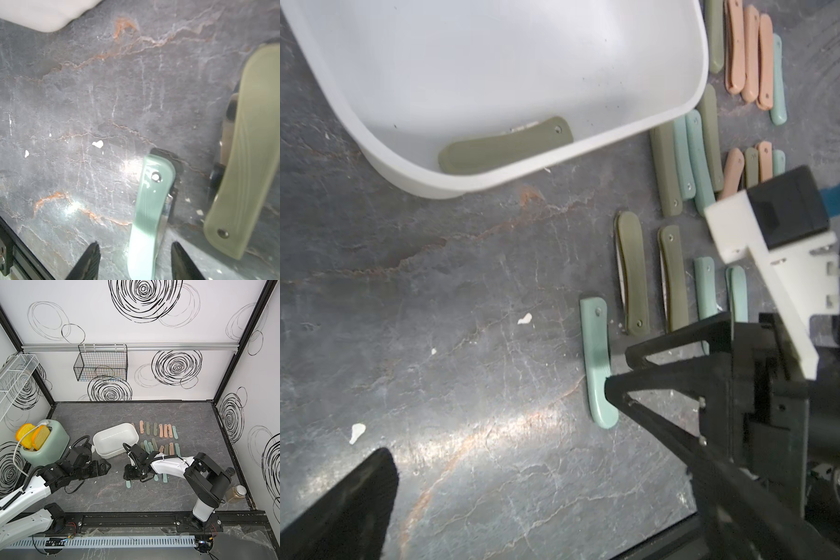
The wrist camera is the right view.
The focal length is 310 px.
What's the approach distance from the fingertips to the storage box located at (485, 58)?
19 centimetres
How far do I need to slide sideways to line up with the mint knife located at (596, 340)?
4 centimetres to the right
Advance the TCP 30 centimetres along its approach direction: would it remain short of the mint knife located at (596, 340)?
No
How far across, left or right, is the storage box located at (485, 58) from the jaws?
4 centimetres to the left
